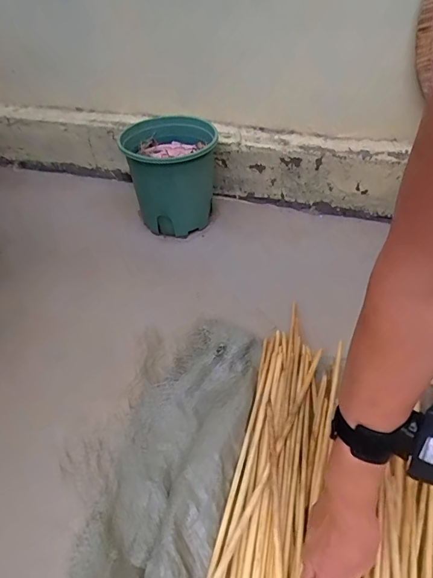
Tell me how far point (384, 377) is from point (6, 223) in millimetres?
1288

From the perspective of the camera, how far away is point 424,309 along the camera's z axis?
317 mm

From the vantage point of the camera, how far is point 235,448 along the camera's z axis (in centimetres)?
59.3

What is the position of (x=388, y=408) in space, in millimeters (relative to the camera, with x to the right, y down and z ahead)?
(149, 103, 360)

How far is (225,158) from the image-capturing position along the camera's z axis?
1071 mm

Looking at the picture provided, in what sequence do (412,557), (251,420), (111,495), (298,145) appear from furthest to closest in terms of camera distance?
(298,145), (251,420), (111,495), (412,557)

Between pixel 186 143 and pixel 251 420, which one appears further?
pixel 186 143

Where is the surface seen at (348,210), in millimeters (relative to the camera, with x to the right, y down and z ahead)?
(335, -200, 1054)

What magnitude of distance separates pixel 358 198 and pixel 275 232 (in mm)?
230

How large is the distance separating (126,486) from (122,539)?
64 millimetres

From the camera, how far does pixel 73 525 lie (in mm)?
592

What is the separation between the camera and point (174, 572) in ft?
1.57

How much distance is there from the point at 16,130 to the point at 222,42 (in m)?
0.65

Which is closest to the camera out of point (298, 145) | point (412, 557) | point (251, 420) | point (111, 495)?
point (412, 557)

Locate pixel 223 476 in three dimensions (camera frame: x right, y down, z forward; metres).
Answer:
(0.009, 0.256, 0.566)

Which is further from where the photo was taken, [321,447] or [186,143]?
[186,143]

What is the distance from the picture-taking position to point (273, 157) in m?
1.03

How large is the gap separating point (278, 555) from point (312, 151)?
0.83 metres

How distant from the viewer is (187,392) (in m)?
0.70

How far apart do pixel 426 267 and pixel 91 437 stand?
0.55 meters

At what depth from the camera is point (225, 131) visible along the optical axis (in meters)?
1.07

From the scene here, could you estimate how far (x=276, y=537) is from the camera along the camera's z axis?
20.16 inches

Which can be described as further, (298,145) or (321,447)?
(298,145)
